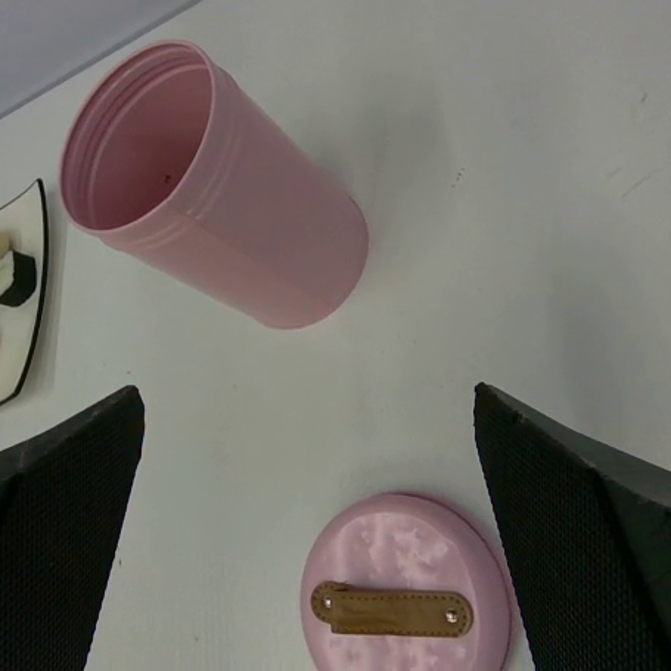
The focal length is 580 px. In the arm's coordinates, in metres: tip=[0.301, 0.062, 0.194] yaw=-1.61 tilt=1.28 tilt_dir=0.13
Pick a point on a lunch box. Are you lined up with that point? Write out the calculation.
Lunch box: at (397, 553)
Where the gripper would land if it went straight down: (484, 468)
Offset right in the image: about -0.040 m
Offset up in the image: about -0.041 m
Image right, in the arm's axes = (cos(yaw), sin(yaw)) = (cos(-1.61), sin(-1.61)) = (-0.039, -0.999)
Image up, in the arm's axes = (-sin(yaw), cos(yaw)) = (0.999, -0.039)
Move = offset right * image right + offset up * image up = -0.040 * (-0.039, -0.999) + (-0.041) * (0.999, -0.039) = (-0.039, 0.042) m
Target = tip + move = (0.301, 0.062) + (-0.039, 0.042) = (0.262, 0.104) m
Distance to move = sqrt((-0.039)^2 + 0.042^2) = 0.057 m
Lined up (within 0.02 m)? 0.057 >= 0.02, so no
